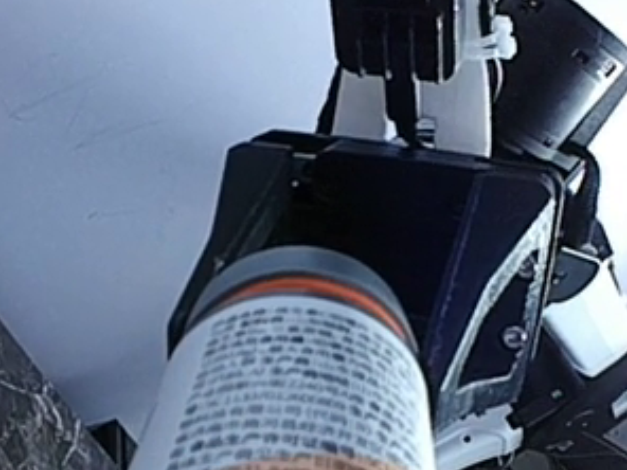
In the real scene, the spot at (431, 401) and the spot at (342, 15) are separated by 10.9 cm, point to point.
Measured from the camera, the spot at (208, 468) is 8.6 cm away.
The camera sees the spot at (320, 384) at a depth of 10.2 cm.
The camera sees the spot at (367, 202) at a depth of 21.0 cm.
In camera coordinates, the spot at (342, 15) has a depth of 19.7 cm.
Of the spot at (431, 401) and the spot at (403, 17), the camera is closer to the spot at (431, 401).
